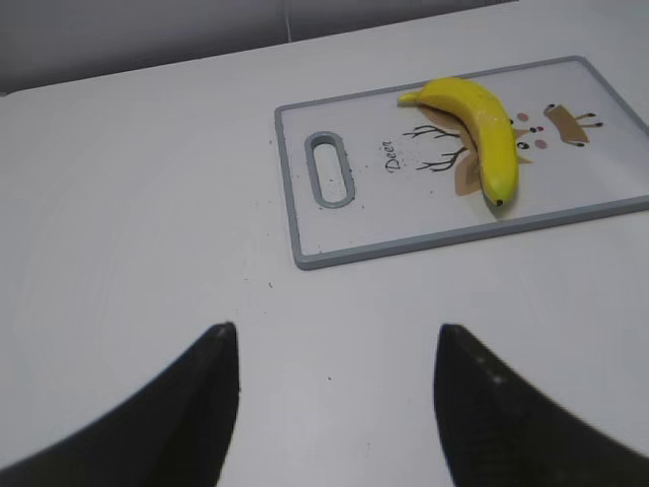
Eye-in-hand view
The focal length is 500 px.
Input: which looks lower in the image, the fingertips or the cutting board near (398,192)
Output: the fingertips
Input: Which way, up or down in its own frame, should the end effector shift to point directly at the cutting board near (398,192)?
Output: down
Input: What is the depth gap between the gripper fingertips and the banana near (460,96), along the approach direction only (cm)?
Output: 41.8 cm
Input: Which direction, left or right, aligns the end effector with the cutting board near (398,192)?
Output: right
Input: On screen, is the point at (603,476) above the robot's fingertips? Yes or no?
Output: no
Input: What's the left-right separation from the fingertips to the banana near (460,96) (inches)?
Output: 5.2 in to the right
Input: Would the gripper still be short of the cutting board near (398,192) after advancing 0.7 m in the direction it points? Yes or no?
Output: no
